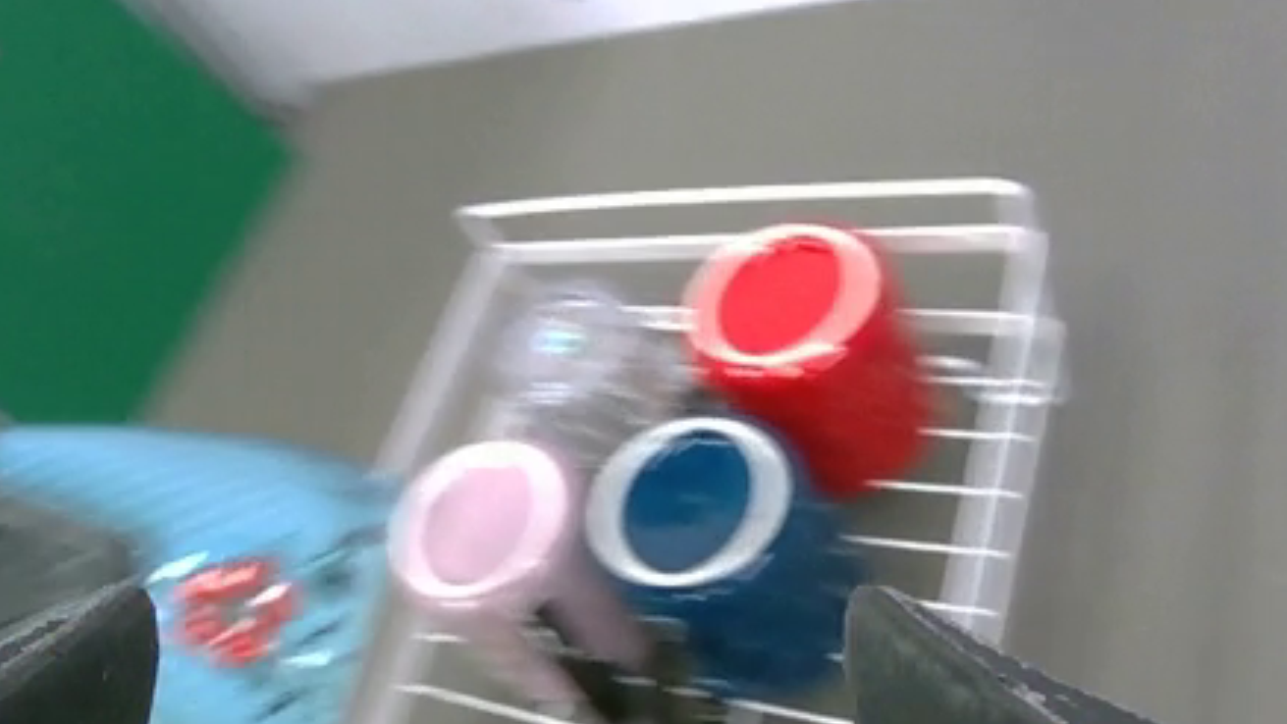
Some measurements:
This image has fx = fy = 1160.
Input: When shrinking the frame from the right edge only, which survives the crop longest, the mauve-pink mug at pixel (490, 560) or the dark blue mug at pixel (714, 531)?
Output: the mauve-pink mug
Input: If a reach ended at the dark blue mug at pixel (714, 531) instead of the mauve-pink mug at pixel (490, 560), which way must the arm go to fix it, left or right?
Output: left
